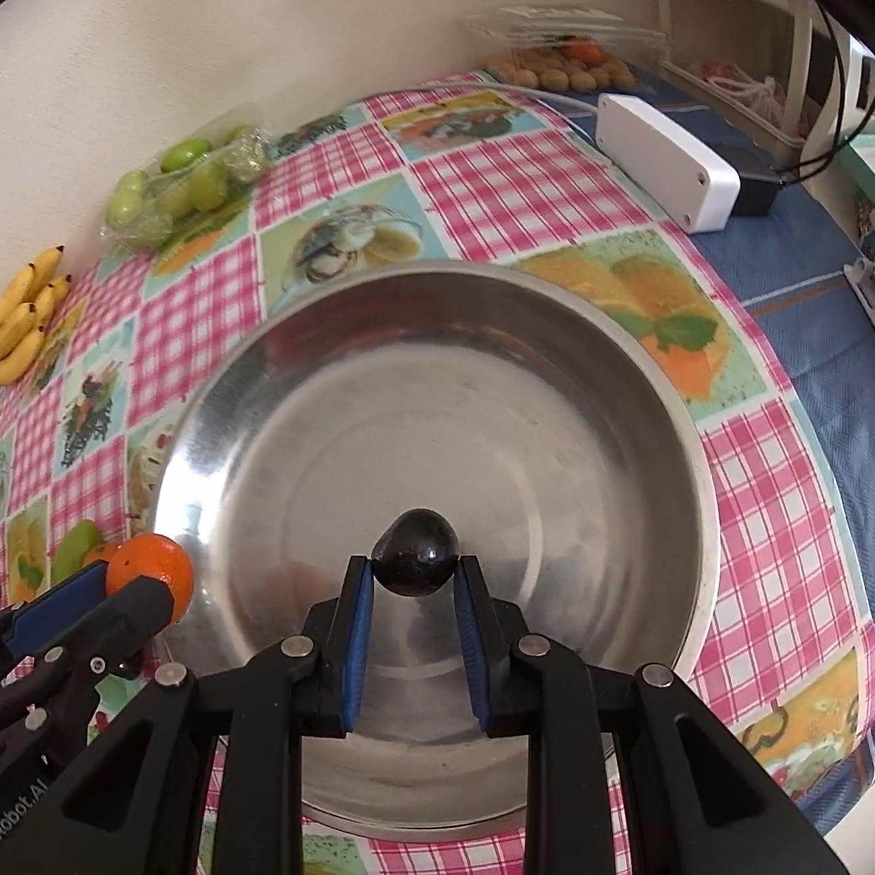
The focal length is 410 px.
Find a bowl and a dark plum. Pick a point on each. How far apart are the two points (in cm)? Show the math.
Bowl: at (545, 337), depth ~ 16.3 cm
Dark plum: at (416, 563), depth ~ 11.3 cm
Offset across the image ~ 9.8 cm
Depth offset = 16.3 - 11.3 = 5.0 cm
Total distance = sqrt(offset across the image**2 + depth offset**2) = sqrt(9.8**2 + 5.0**2) = 11.0 cm
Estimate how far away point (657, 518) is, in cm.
13.1
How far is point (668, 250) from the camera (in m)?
0.176
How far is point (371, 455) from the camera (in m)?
0.186
